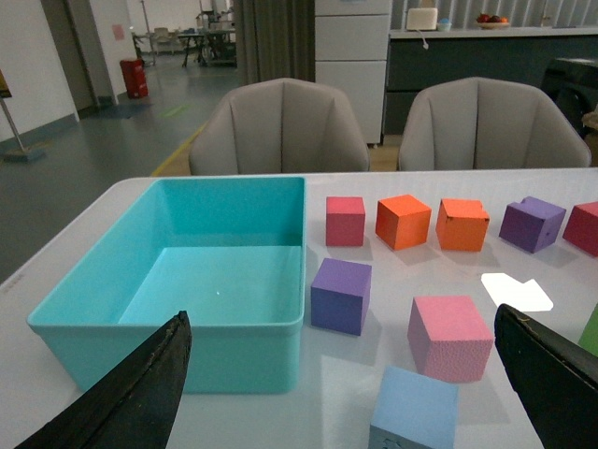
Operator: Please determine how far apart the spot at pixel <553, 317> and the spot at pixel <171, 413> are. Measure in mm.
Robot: 499mm
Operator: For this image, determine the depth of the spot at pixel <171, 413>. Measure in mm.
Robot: 87mm
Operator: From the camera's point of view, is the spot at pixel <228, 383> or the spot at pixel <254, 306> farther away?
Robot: The spot at pixel <254, 306>
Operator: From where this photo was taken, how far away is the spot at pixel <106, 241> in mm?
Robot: 434mm
